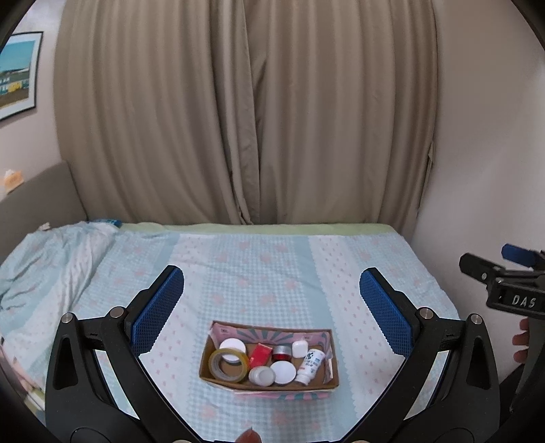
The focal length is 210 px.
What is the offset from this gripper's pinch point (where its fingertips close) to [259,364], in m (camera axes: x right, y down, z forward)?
(-0.031, 0.344, 0.292)

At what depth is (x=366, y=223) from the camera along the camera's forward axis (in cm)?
106.0

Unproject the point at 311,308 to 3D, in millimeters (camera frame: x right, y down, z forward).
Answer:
(127, 308, 620)

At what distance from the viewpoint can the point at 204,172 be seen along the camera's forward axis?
3.005ft

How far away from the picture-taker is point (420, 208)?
92.1 cm

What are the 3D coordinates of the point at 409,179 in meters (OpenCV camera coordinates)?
(0.711, -0.171, 0.907)

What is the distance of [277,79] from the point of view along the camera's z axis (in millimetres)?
740

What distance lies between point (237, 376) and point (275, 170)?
804 mm

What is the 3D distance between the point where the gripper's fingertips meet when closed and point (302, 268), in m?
0.678

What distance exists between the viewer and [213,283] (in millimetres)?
687

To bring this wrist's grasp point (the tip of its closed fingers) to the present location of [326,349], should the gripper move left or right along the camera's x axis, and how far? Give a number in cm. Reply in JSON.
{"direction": "right", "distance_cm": 14.0}

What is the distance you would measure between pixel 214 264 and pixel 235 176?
0.386 meters

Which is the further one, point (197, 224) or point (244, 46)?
point (197, 224)

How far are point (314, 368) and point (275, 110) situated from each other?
90.8 centimetres

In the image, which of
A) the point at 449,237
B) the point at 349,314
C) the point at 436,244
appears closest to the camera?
the point at 349,314

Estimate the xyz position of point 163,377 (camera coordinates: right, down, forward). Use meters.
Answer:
(-0.284, 0.432, 0.368)

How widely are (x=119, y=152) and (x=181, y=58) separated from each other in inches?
21.28

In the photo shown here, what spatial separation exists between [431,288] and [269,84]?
109.1 centimetres

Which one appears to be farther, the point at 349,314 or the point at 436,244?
the point at 436,244

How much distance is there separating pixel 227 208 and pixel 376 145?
75.8cm

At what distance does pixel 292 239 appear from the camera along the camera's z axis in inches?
35.83

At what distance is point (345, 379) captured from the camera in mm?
403

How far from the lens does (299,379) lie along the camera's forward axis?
0.389 meters

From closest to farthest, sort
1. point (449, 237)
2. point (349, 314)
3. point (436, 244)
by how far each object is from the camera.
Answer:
point (349, 314) < point (449, 237) < point (436, 244)

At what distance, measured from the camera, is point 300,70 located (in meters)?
0.722

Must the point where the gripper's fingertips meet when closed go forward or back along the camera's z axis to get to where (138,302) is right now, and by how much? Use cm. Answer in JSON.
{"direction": "back", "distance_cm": 5.8}

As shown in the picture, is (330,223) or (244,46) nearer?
(244,46)
